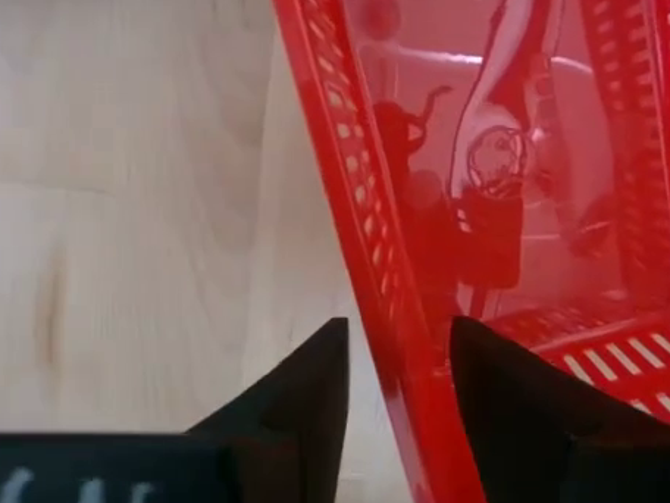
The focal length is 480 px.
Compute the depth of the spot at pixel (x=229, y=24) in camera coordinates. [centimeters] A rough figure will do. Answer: 13cm
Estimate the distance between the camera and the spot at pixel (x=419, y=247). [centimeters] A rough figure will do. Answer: 14cm
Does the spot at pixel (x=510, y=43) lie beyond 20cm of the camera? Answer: no
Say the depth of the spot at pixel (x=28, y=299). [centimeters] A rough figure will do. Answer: 15cm
